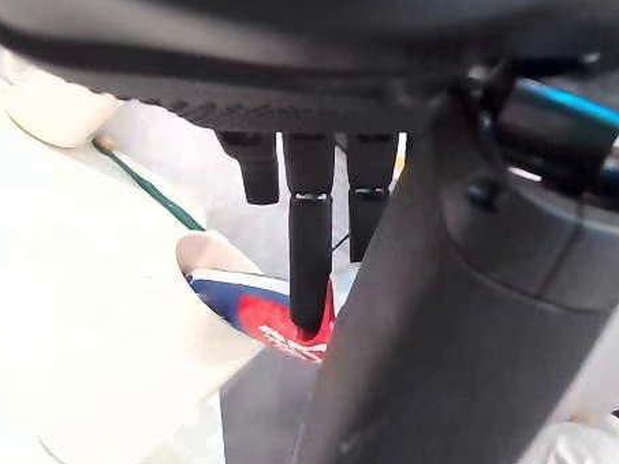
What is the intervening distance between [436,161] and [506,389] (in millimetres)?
38

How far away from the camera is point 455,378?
66mm

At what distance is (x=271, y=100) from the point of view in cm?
5.9

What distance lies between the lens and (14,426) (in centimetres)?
25.4

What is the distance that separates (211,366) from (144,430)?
0.189ft

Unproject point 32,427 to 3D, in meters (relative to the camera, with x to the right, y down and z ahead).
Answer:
(-0.154, 0.110, 0.259)

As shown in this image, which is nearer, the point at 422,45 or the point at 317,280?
the point at 422,45

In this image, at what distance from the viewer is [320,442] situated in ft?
0.31

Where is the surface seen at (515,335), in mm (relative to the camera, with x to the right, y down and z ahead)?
(31, 15, 59)

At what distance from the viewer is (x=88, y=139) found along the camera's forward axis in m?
0.46

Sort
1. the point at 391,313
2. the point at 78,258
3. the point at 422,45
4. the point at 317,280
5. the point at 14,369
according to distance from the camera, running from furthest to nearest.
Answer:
the point at 78,258, the point at 14,369, the point at 317,280, the point at 391,313, the point at 422,45

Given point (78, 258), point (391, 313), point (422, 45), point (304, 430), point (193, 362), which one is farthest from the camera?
point (78, 258)

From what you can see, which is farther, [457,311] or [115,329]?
[115,329]

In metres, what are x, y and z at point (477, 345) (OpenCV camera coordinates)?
(0.026, 0.018, 0.062)

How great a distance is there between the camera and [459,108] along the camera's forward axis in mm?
56

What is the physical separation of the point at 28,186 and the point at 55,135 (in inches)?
2.10

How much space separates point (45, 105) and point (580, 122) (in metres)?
0.47

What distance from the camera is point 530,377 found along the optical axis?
0.06 m

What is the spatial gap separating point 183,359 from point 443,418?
176 mm

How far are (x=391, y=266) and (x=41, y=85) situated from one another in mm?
447

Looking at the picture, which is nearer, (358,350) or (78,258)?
(358,350)

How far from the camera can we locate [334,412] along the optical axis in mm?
89

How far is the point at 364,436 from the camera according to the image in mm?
82
